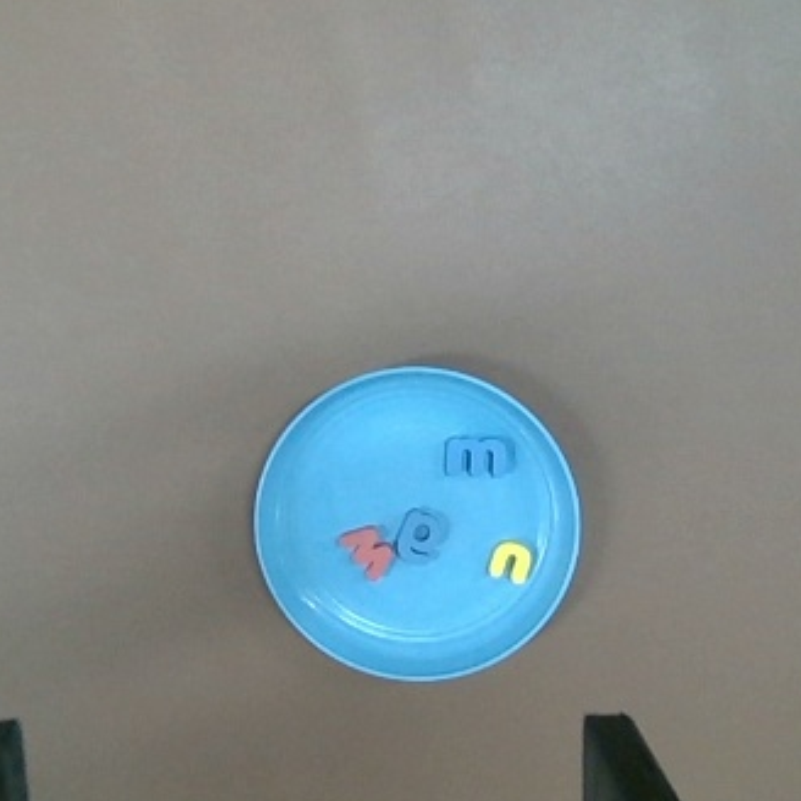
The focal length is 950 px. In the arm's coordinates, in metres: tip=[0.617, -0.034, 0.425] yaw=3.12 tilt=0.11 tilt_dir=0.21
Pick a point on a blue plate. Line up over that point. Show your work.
Blue plate: at (416, 499)
Where the gripper would land: (419, 387)
Error right in the image ≈ -0.002 m
Error up in the image ≈ -0.071 m
Image right, in the arm's axes = (cos(yaw), sin(yaw)) = (cos(3.12), sin(3.12)) = (-1.000, 0.022)
Image up, in the arm's axes = (-sin(yaw), cos(yaw)) = (-0.022, -1.000)
Move = error right × image right + error up × image up = -0.002 × (-1.000, 0.022) + (-0.071) × (-0.022, -1.000) = (0.004, 0.071) m
New position = tip + move = (0.617, -0.034) + (0.004, 0.071) = (0.621, 0.037) m
Length of the move = √(0.004² + 0.071²) = 0.071 m
Already lined up (within 0.02 m)? 0.071 ≥ 0.02, so no
